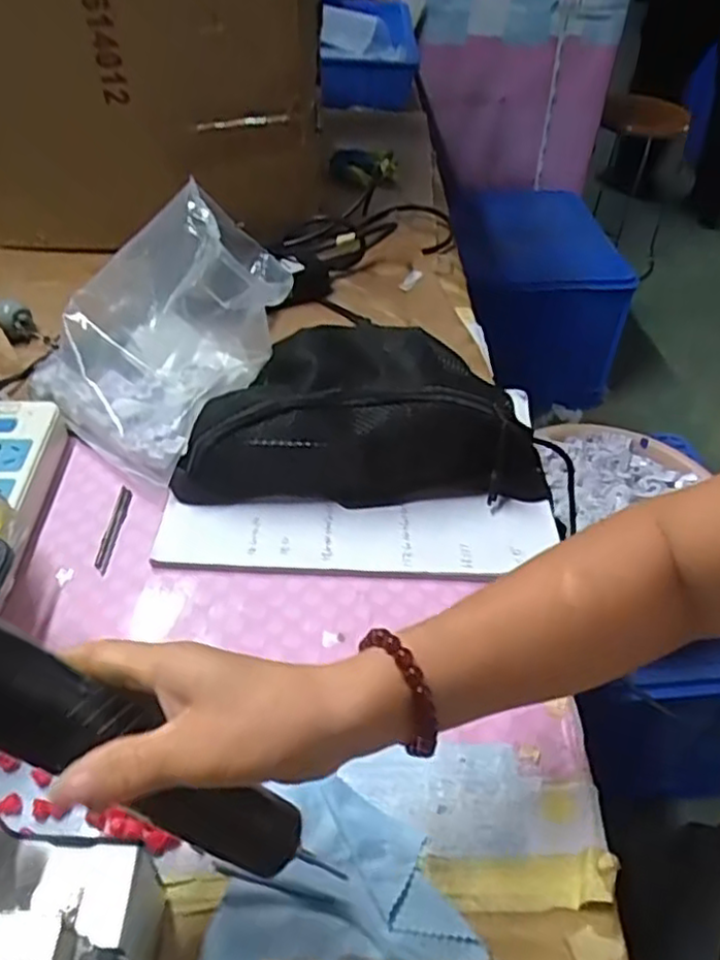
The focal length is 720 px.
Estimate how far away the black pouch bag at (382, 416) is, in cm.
56.1
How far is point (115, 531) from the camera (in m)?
0.524
